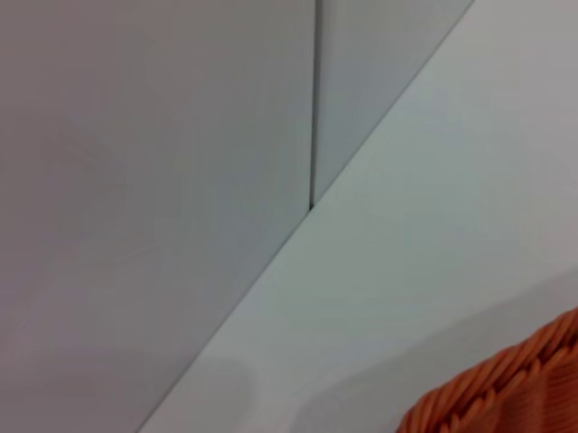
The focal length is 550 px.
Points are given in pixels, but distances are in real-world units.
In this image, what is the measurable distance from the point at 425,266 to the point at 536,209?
8.1 centimetres

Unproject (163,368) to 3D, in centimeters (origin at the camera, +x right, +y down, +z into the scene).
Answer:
(-5.7, 7.2, 26.6)

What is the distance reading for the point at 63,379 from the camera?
7.64 inches

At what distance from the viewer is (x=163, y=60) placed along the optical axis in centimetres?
15.8

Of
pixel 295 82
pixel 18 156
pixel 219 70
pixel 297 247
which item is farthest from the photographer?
pixel 297 247

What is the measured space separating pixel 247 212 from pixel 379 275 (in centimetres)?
10.1

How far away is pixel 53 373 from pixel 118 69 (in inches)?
4.18

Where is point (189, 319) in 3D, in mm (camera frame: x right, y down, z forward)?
(-45, 48, 264)

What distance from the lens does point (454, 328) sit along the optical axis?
30.0 centimetres

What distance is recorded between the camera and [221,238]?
25.1 centimetres

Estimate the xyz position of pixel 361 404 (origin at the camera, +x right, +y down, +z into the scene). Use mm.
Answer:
(40, 94, 280)

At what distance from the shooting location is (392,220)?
0.340 meters

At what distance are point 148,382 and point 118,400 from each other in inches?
0.79

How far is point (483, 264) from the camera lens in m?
0.321

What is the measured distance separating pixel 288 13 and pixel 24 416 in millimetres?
168

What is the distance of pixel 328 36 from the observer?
244 mm

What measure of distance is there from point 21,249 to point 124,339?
81 mm

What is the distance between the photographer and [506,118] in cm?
38.1

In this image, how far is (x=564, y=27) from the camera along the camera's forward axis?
0.430 meters

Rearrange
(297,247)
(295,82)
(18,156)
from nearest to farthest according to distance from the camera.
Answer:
(18,156)
(295,82)
(297,247)

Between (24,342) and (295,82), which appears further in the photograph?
(295,82)

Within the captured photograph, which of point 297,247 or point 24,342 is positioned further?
point 297,247

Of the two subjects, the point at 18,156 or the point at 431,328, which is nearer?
the point at 18,156
